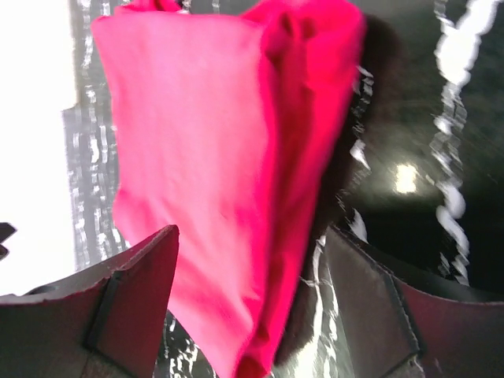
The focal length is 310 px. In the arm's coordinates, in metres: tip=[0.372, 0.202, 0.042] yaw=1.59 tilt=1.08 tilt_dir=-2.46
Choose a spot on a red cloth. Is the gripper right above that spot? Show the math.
Red cloth: pixel (230, 105)
Where the gripper would land: (251, 232)
Offset right in the picture ≈ 0.003 m
Offset up in the picture ≈ 0.058 m
Picture right, in the arm's axes = (cos(yaw), sin(yaw)) = (cos(1.59), sin(1.59)) = (-0.019, 1.000)
Picture up, in the arm's axes = (-sin(yaw), cos(yaw)) = (-1.000, -0.019)
Move = offset right · picture right + offset up · picture up = 0.003 · (-0.019, 1.000) + 0.058 · (-1.000, -0.019) = (-0.058, 0.002) m
Target = tip + move = (0.372, 0.202) + (-0.058, 0.002) = (0.314, 0.204) m
Distance to move = √((-0.058)² + 0.002²) = 0.058 m
Lined up (within 0.02 m)? 0.058 ≥ 0.02, so no
